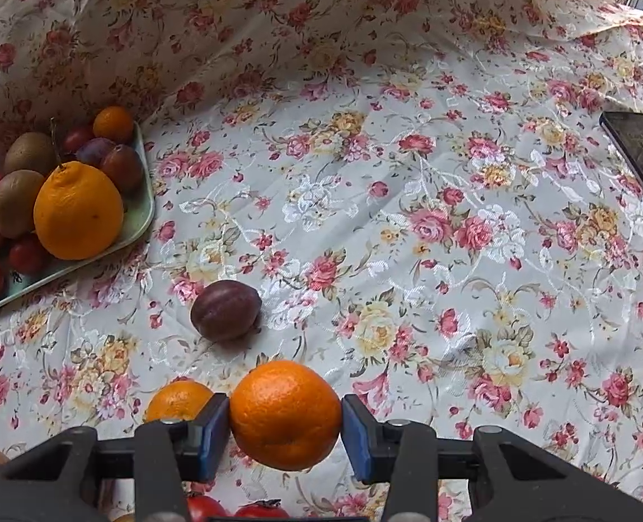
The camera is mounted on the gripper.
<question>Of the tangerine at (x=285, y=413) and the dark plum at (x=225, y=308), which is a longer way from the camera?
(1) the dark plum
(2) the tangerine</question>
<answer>1</answer>
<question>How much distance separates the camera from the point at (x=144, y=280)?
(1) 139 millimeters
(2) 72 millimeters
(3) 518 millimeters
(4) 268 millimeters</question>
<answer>4</answer>
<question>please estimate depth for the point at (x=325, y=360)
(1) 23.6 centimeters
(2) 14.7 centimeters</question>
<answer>1</answer>
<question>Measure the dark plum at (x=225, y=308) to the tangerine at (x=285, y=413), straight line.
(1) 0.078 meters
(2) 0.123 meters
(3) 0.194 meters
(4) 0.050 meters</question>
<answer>2</answer>
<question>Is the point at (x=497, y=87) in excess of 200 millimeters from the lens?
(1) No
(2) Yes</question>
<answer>2</answer>
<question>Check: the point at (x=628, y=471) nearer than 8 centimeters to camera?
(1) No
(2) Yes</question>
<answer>1</answer>
